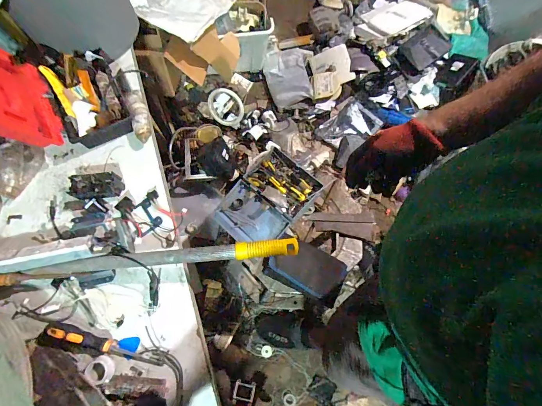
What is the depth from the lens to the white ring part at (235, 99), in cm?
139.3
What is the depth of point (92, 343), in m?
0.509
